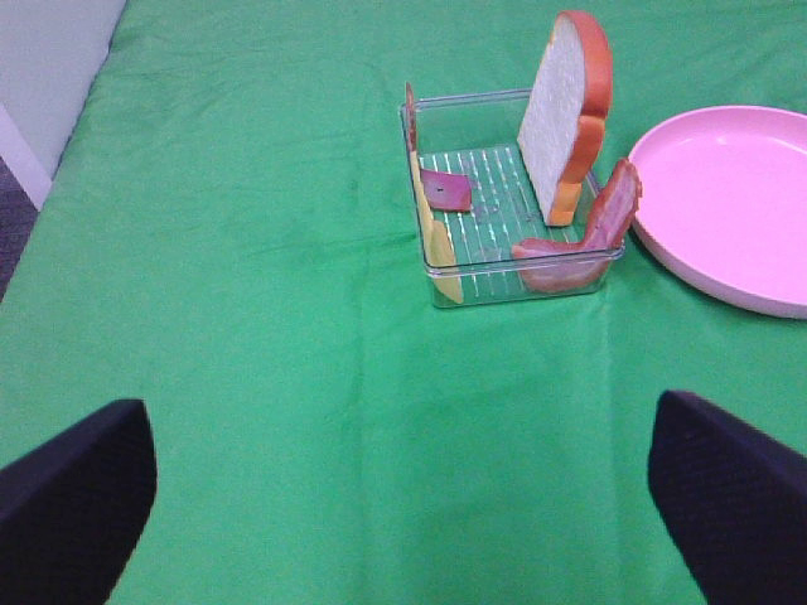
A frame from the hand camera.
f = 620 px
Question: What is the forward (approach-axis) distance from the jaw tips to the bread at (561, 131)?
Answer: 35.1 centimeters

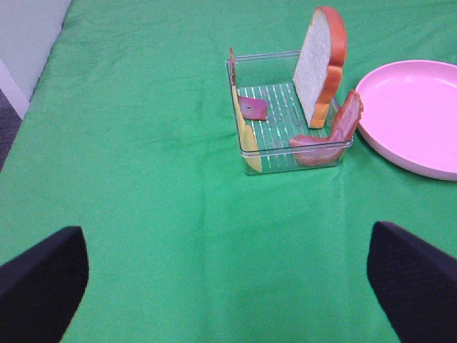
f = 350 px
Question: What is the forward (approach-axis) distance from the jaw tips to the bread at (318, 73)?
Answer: 35.1 centimeters

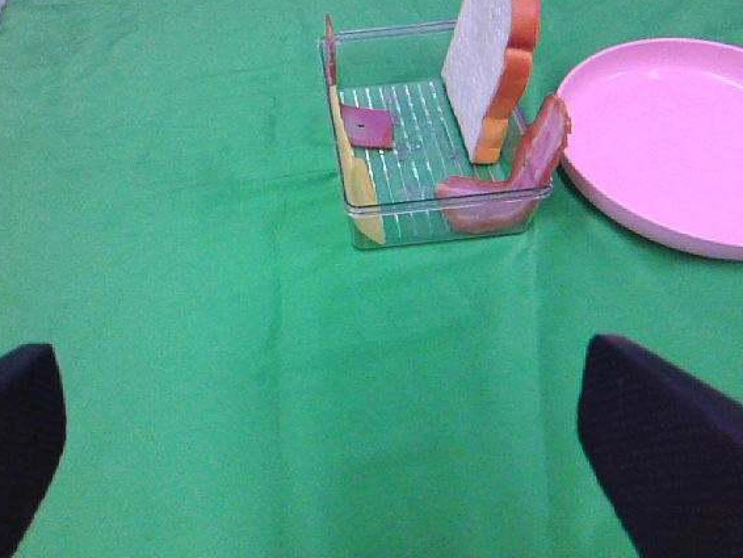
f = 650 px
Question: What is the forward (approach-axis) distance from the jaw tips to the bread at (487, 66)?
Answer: 35.1 centimeters

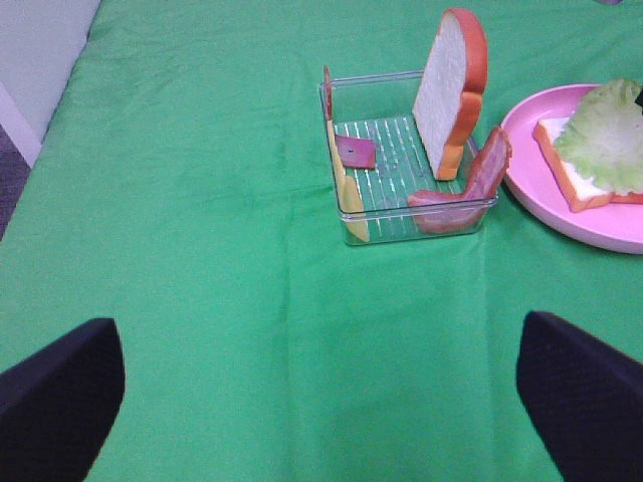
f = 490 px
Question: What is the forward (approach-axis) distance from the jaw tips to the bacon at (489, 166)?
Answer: 29.9 centimeters

